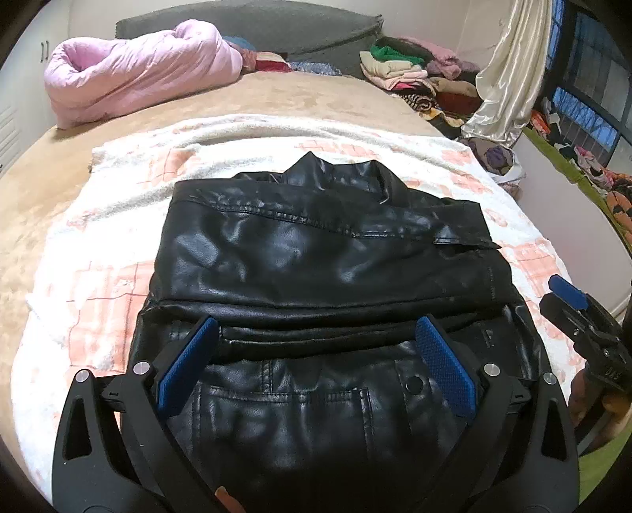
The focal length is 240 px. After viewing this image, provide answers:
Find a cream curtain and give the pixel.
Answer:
[509,75]

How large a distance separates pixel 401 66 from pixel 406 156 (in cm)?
126.0

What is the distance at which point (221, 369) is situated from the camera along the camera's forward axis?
6.51 inches

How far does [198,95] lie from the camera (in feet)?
2.29

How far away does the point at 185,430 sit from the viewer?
0.12m

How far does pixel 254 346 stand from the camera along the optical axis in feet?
0.56

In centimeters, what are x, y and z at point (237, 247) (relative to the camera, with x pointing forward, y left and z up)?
(21.0, 7.1, 0.4)

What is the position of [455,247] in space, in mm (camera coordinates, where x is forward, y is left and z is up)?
(261, -168, 5)

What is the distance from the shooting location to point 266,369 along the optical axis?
0.565 ft

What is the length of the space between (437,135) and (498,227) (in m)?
0.54

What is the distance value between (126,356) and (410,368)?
0.820 ft

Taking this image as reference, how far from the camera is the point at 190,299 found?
0.17 metres

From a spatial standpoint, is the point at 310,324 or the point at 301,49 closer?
the point at 310,324

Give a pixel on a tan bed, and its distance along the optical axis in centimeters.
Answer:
(277, 93), 77.8 centimeters

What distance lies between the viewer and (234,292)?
0.589 ft

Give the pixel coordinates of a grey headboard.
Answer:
[257, 23]

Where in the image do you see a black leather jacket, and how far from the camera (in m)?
(328,253), 0.237 m

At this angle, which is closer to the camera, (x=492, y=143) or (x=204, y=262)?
(x=204, y=262)

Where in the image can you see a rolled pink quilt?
(134, 75)

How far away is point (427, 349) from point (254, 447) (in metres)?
0.14

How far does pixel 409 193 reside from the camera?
365mm
